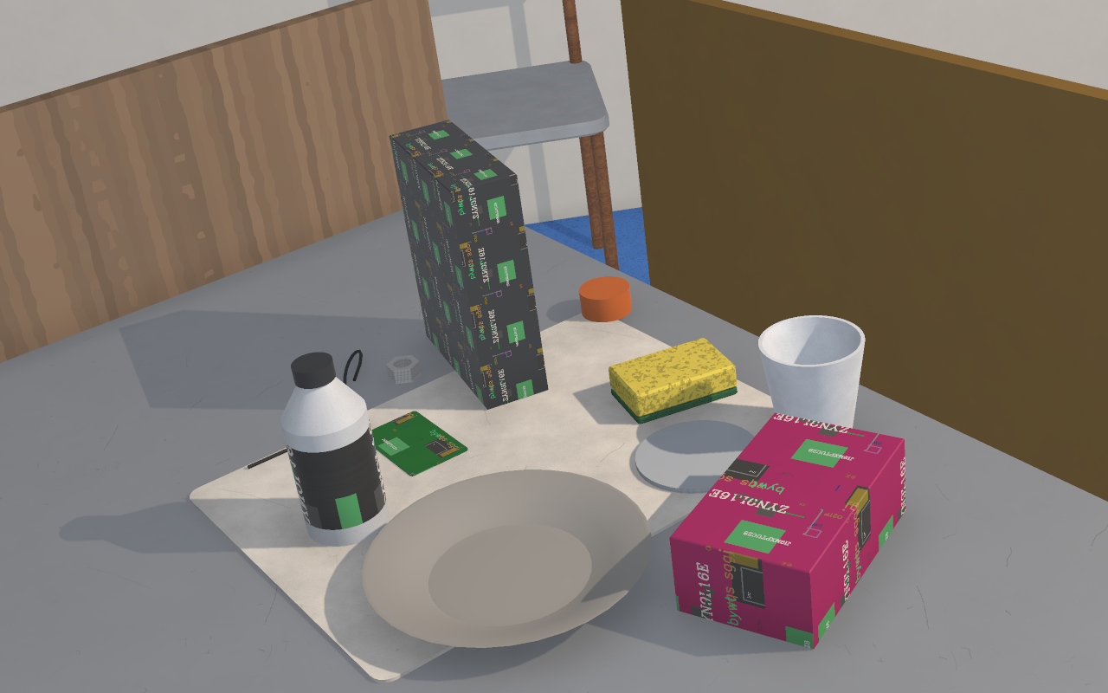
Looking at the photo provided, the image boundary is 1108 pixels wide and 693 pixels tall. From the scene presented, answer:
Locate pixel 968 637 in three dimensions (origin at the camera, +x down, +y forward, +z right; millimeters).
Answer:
(182, 941, 259)

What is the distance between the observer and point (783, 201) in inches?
65.26

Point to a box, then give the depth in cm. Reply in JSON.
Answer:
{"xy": [471, 261], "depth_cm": 119.0}

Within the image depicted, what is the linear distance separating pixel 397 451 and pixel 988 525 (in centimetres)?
46.1

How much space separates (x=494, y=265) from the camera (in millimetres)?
1200

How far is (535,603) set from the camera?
1.014 meters

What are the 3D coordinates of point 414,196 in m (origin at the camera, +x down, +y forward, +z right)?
(-0.127, 1.269, -0.118)

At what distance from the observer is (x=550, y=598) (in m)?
1.016

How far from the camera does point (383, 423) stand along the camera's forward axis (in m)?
1.256

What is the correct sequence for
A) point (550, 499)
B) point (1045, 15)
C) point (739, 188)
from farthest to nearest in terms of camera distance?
1. point (1045, 15)
2. point (739, 188)
3. point (550, 499)

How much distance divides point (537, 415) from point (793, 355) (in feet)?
0.709

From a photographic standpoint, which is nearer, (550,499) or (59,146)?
(550,499)

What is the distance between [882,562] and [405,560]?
0.330 meters

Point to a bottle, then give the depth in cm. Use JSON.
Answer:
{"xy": [332, 456], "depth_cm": 107.0}

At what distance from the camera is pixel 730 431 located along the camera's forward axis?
1.170 m

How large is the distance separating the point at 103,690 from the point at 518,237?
1.510ft

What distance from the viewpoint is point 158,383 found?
1373 millimetres

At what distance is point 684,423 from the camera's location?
1.189 meters

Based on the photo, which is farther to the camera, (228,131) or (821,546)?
(228,131)
